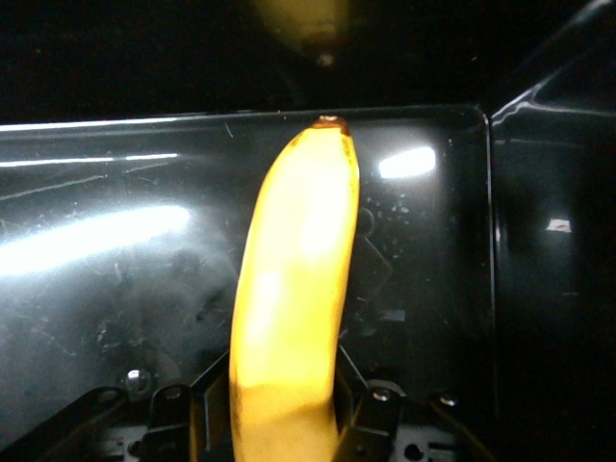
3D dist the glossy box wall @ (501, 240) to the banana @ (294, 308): 89 mm.
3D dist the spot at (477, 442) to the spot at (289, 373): 55 mm.
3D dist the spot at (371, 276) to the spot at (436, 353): 41 mm.
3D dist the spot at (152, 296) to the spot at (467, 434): 123 mm.
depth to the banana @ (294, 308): 116 mm.
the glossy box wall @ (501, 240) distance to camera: 147 mm.
